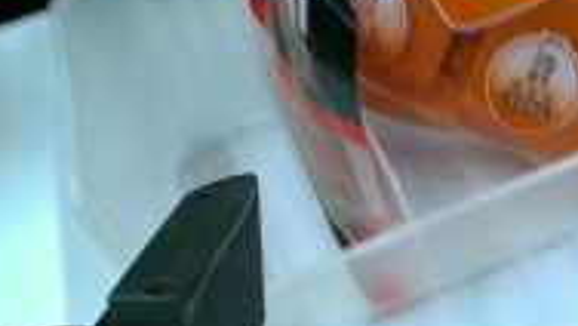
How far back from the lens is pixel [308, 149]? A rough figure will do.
21cm

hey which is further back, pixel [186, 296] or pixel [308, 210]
pixel [308, 210]

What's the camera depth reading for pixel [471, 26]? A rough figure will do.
23cm

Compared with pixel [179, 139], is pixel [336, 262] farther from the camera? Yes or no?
no

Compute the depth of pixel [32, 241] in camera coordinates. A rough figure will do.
31cm

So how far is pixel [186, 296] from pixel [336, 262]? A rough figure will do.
14cm

